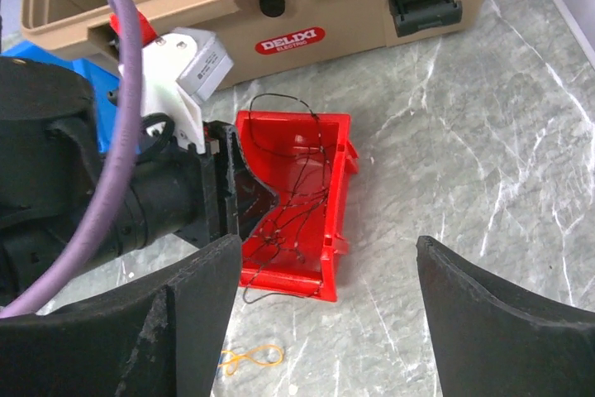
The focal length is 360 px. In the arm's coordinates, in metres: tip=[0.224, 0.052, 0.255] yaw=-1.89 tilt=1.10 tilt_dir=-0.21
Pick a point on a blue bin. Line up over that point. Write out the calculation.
Blue bin: pixel (103, 82)
Where the gripper would land: (386, 263)
Gap right in the image ≈ -0.306 m
Gap up in the image ≈ 0.200 m
Image right, in the arm's axes = (cos(yaw), sin(yaw)) = (cos(-1.89), sin(-1.89)) = (-0.314, -0.949)
Image up, in the arm's axes = (-sin(yaw), cos(yaw)) = (0.949, -0.314)
Move = gap right × image right + gap up × image up = -0.306 × (-0.314, -0.949) + 0.200 × (0.949, -0.314) = (0.286, 0.228) m
Goal = tip + move = (0.224, 0.052) + (0.286, 0.228) = (0.510, 0.280) m
Length of the move = √(0.286² + 0.228²) = 0.366 m
Lined up before the move (within 0.02 m)? 0.366 ≥ 0.02, so no
